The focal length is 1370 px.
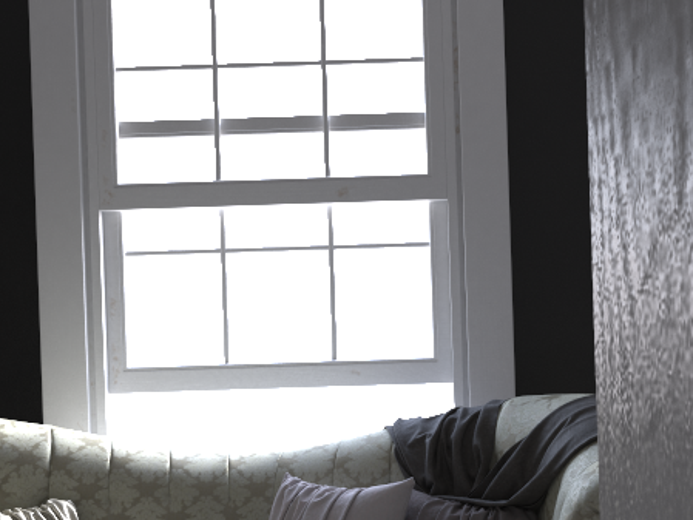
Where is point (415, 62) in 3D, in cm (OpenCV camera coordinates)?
(28, -77, 545)

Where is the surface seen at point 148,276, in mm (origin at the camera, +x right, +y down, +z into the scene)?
(-780, 72, 5523)

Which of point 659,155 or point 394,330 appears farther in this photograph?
point 394,330

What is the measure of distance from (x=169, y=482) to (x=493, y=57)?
204cm

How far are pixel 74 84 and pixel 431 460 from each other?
210 cm

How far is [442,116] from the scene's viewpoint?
540 cm

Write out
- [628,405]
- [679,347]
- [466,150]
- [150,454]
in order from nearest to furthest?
[679,347], [628,405], [150,454], [466,150]

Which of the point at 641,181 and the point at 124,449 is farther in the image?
the point at 124,449

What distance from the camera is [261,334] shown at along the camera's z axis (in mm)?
5466

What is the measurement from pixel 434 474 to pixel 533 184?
1400 millimetres

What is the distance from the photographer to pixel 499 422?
4.61 meters

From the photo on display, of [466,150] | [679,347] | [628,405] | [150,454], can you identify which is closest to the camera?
[679,347]

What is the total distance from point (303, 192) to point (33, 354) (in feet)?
4.16

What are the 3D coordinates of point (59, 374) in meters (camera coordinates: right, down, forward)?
(-1.11, 0.45, 5.41)

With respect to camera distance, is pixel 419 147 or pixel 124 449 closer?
pixel 124 449

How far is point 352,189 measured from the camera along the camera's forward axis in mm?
5403

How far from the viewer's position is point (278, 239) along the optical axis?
5493 mm

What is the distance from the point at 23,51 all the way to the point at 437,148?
1704mm

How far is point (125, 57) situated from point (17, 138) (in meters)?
0.55

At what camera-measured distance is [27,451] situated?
190 inches

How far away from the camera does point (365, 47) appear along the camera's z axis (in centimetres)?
547

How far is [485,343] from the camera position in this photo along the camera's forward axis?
528 centimetres

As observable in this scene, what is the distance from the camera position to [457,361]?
5.31m
